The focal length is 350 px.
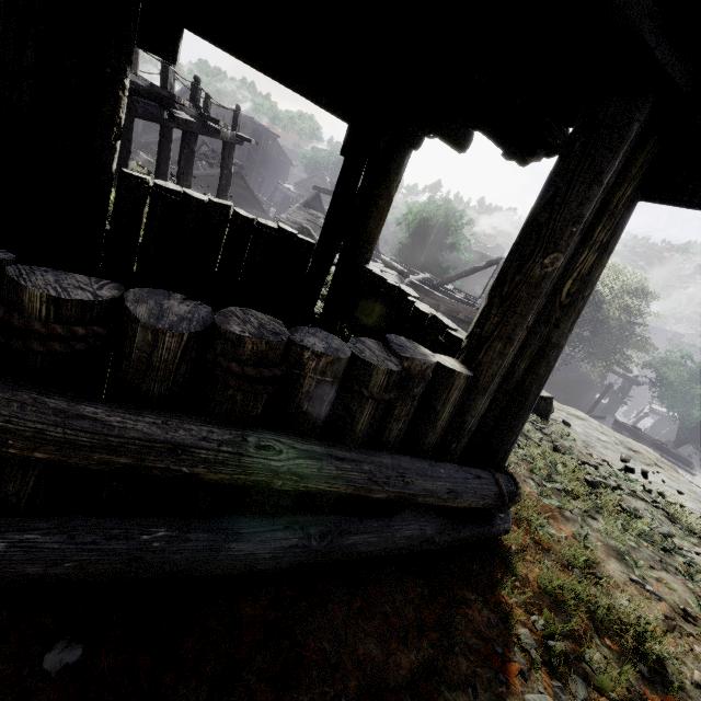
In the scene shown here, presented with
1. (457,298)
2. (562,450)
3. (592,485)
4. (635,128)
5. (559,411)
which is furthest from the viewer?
(457,298)

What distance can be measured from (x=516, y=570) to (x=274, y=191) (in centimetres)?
4879

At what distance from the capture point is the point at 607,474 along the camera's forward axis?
452cm

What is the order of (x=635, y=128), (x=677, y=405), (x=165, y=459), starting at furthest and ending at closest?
(x=677, y=405), (x=635, y=128), (x=165, y=459)

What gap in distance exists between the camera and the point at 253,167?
53125 mm

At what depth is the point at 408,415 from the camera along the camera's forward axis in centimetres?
179

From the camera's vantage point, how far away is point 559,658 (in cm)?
190

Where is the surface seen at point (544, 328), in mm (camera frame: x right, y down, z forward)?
(1158, -134, 2088)

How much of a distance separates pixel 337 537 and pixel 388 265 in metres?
21.1

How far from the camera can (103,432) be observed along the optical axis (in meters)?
1.07

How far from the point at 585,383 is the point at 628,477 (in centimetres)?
3652

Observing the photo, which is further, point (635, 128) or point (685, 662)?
point (685, 662)

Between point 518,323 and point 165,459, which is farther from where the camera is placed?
point 518,323

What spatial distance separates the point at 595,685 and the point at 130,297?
113 inches

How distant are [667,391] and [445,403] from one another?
3296cm

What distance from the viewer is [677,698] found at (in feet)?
6.18

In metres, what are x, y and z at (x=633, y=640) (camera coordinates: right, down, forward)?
(1.74, 1.78, 2.15)

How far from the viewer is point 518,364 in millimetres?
2168

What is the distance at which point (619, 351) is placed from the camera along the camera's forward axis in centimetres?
2891

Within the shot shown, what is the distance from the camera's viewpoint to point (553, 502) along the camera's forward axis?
3178mm

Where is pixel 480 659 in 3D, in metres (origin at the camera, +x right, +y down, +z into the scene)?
(0.63, 1.50, 1.70)

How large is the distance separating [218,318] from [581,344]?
3217 centimetres

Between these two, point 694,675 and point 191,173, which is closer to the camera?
point 694,675
